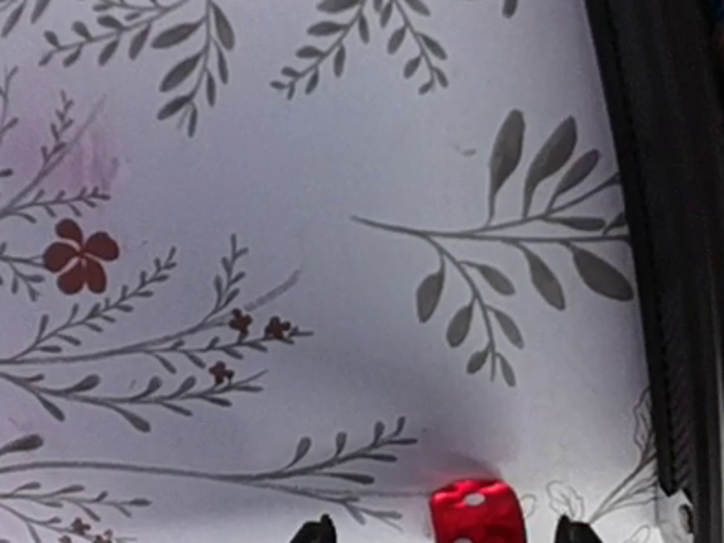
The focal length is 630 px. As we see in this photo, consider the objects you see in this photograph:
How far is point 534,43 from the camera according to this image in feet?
0.32

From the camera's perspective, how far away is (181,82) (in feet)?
0.33

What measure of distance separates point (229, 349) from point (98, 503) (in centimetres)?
4.6

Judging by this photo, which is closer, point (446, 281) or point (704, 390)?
point (704, 390)

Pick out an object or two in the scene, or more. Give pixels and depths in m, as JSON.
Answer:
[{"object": "case wall", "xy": [673, 205], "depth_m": 0.078}, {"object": "red die", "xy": [479, 534], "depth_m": 0.101}]

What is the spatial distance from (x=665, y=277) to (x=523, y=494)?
5.1cm

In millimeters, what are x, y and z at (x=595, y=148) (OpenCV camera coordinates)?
(40, -21, 102)

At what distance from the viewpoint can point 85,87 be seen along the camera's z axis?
102 millimetres

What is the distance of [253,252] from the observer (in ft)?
0.35

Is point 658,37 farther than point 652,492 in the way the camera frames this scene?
No

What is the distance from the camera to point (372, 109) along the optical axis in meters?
0.10

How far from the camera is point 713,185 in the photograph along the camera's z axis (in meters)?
0.07

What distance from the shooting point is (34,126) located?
0.338 feet

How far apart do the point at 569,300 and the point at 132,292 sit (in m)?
0.08

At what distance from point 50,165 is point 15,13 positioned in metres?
0.03

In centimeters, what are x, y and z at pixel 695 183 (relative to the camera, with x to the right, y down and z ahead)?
(4.2, -1.1, 7.2)

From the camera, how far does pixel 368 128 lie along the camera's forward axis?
0.10 metres
